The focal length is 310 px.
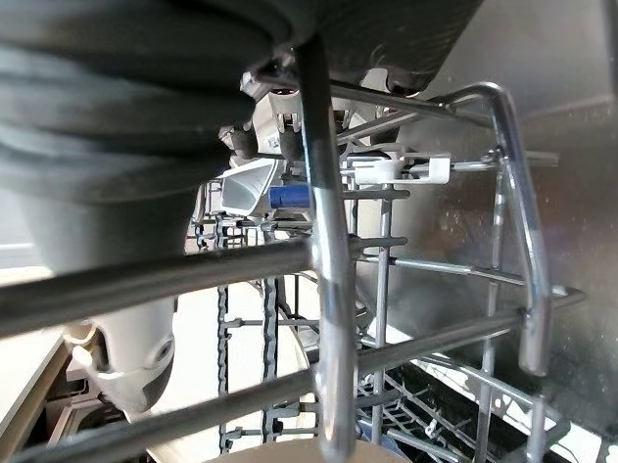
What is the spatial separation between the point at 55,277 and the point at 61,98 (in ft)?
0.095

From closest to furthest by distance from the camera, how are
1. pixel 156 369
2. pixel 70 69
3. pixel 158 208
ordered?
pixel 70 69 < pixel 158 208 < pixel 156 369

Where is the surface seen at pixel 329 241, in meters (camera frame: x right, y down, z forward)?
(0.005, 0.002, 0.077)

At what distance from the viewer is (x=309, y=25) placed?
0.063 meters

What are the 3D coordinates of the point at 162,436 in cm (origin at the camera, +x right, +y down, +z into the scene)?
(-2.9, 4.0, 5.7)

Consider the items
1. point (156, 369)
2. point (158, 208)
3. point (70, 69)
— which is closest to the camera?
point (70, 69)

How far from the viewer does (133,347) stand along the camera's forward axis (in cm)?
12.2

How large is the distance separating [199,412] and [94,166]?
0.052 meters

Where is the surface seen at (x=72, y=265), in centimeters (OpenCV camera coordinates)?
(-5.2, 0.8, 6.5)

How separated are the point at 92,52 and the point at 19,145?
0.022 m

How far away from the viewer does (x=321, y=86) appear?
0.071m

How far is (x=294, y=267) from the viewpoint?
2.91 inches

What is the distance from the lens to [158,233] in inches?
2.78

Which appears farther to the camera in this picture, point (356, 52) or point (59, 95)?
point (356, 52)

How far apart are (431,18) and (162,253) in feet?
0.268

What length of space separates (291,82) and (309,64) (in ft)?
0.079

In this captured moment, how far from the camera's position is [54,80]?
0.047m

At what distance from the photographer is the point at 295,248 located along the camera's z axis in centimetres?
7.4

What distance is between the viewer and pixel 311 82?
0.231 ft

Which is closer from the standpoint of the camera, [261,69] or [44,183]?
[44,183]

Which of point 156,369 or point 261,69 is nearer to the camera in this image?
point 261,69

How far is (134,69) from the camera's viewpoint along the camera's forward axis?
5.0 cm
